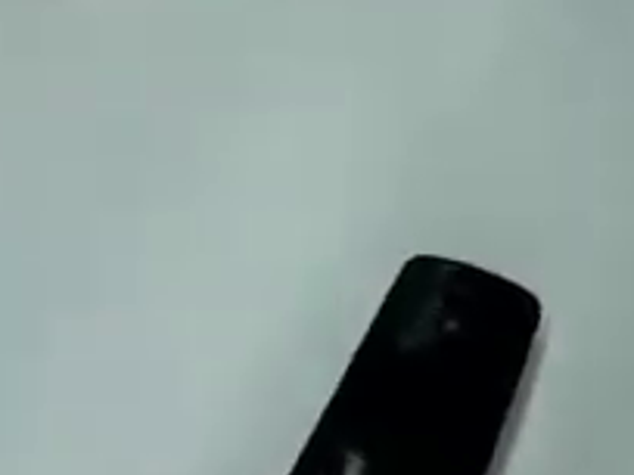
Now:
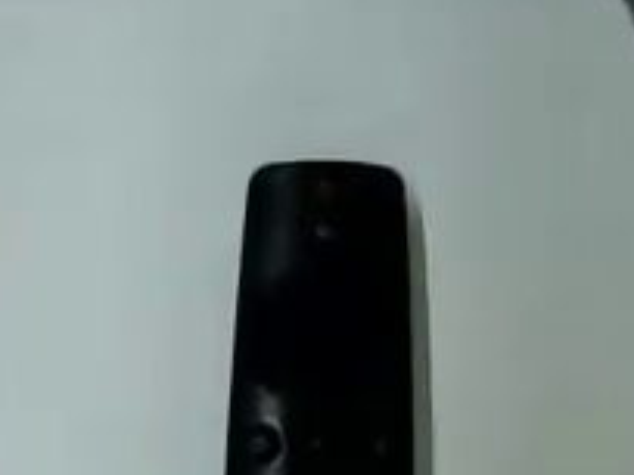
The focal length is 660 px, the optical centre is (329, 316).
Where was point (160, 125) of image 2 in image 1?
out of view
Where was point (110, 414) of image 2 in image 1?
out of view
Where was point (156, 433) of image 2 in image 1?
out of view
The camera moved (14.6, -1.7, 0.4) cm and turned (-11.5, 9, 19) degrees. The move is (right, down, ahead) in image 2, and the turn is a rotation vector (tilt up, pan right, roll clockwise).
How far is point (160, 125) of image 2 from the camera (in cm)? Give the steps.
Match in image 1: out of view, so can't triangulate
Depth by eye ≈ 17.6 cm
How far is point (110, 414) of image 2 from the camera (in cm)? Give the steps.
Match in image 1: out of view, so can't triangulate
Depth by eye ≈ 14.5 cm
